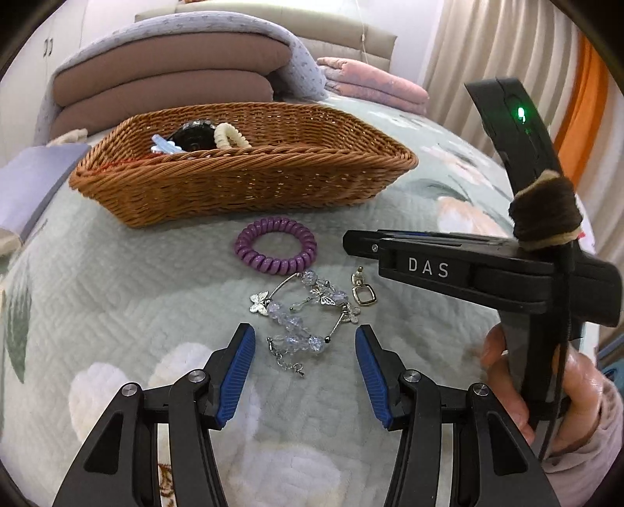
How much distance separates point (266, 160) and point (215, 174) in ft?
0.108

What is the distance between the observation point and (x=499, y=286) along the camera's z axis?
0.065m

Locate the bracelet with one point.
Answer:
[302,312]

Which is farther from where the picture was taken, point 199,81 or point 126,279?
point 199,81

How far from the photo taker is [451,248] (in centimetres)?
8.0

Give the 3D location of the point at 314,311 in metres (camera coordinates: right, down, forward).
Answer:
(0.004, 0.026, 0.140)

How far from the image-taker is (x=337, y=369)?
0.118 m

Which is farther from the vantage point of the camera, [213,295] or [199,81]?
[199,81]

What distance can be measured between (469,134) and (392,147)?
1819mm

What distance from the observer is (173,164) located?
0.112 meters

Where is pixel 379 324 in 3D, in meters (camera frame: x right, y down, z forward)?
(0.044, 0.035, 0.141)

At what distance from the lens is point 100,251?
0.138 metres

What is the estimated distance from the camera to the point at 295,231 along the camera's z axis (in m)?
0.175

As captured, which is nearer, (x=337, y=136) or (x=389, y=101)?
(x=337, y=136)

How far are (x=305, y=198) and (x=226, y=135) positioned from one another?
0.087m

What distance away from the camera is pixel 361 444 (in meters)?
0.093

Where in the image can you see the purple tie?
[276,247]

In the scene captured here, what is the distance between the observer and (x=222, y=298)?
0.441ft

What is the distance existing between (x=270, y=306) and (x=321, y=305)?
0.032 meters
